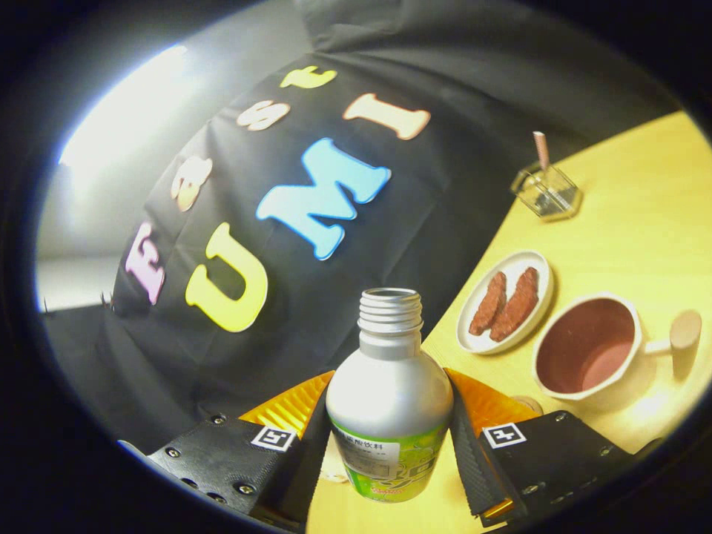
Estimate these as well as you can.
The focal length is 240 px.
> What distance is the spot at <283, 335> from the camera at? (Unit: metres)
approx. 0.640 m
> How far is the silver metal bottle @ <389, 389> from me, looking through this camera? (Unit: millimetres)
approx. 88 mm
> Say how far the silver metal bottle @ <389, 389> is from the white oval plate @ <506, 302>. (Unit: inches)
approx. 13.1 in
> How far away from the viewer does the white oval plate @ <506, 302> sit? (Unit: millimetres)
approx. 333 mm
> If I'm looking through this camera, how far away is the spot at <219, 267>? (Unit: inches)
approx. 26.7 in
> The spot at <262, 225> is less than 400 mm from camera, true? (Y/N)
N
